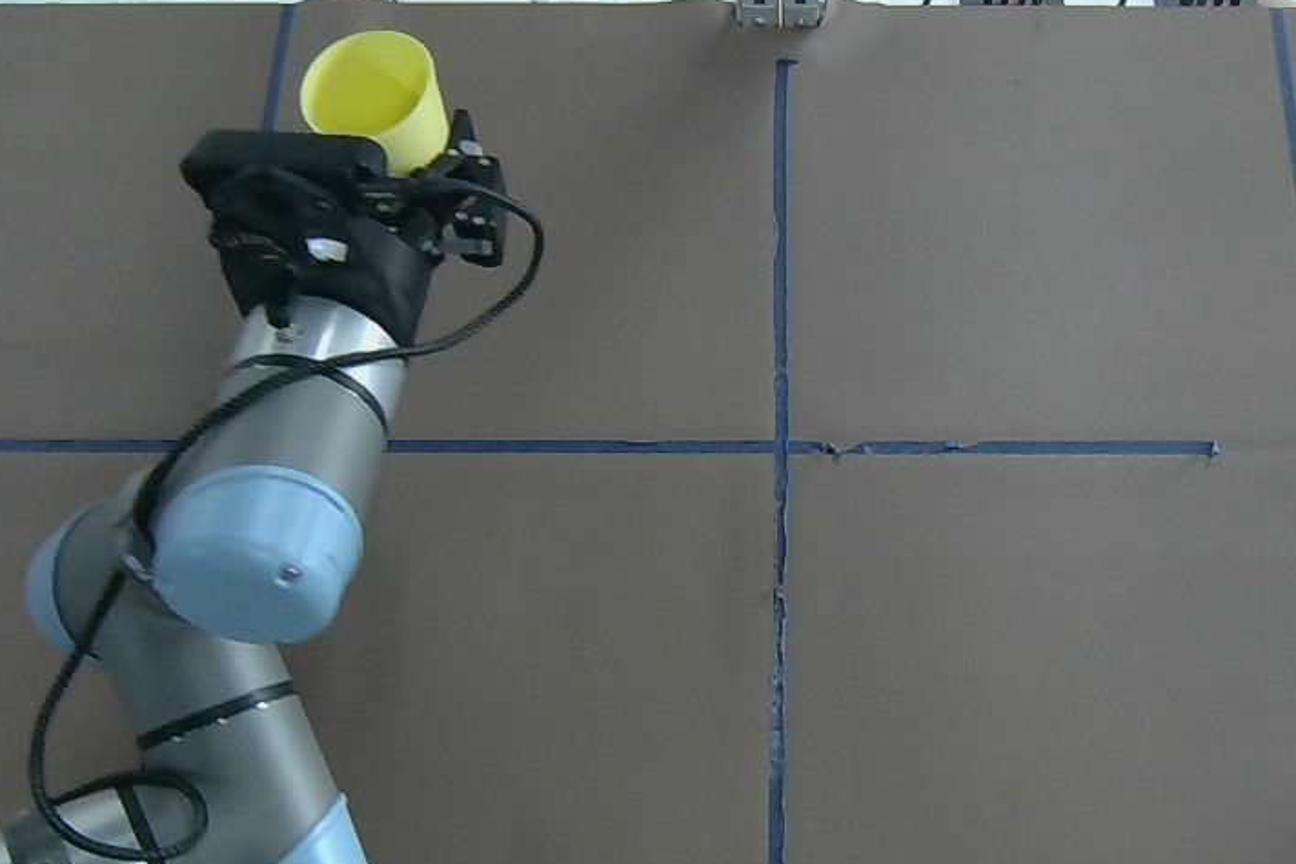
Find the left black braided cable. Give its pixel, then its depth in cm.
(124, 570), 57.7 cm
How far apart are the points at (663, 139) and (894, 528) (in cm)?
37.0
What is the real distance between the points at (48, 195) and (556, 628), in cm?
54.0
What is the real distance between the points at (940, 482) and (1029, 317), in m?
0.152
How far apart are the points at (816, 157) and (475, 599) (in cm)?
43.2
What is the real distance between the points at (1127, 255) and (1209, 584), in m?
0.267
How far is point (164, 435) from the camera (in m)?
0.897
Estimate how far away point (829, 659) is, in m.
0.845
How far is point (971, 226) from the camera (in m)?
0.968
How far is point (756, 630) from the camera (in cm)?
84.8
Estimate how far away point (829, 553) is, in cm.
86.6
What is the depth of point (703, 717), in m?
0.828
